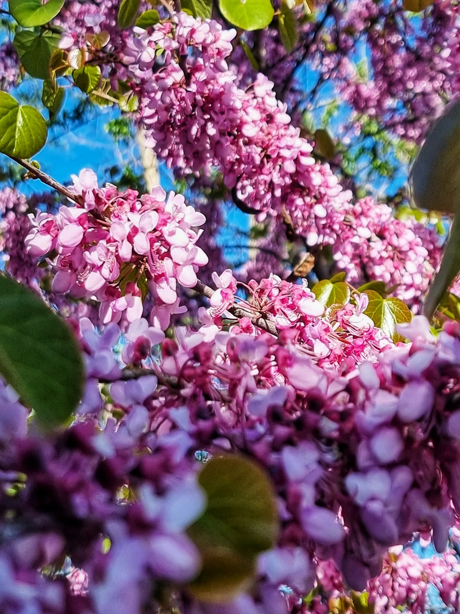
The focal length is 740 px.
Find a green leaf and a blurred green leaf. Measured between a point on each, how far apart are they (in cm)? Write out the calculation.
Green leaf: at (232, 527), depth ≈ 19.3 cm
Blurred green leaf: at (36, 51), depth ≈ 48.0 cm
Offset across the image ≈ 25.4 cm
Depth offset = 48.0 - 19.3 = 28.7 cm
Total distance = sqrt(offset across the image^2 + depth offset^2) = sqrt(25.4^2 + 28.7^2) = 38.3 cm
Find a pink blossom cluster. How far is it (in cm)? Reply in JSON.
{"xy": [229, 125], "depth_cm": 41.2}
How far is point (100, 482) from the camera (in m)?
0.192
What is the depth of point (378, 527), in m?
0.199
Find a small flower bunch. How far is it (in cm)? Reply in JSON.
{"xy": [120, 248], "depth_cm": 31.7}
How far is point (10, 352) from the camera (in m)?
0.191
